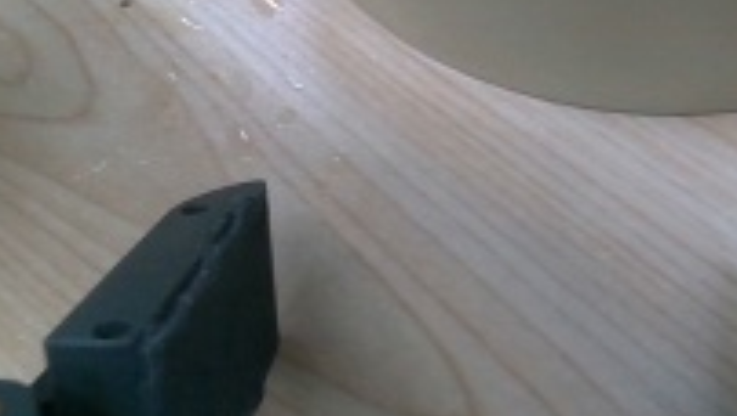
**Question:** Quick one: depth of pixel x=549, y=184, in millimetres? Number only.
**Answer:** 114

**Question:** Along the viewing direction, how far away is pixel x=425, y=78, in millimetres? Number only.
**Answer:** 125

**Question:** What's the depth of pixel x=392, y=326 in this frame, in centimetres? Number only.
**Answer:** 10.7

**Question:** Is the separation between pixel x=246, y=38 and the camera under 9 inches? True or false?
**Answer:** true

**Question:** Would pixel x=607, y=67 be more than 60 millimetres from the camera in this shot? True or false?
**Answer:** true

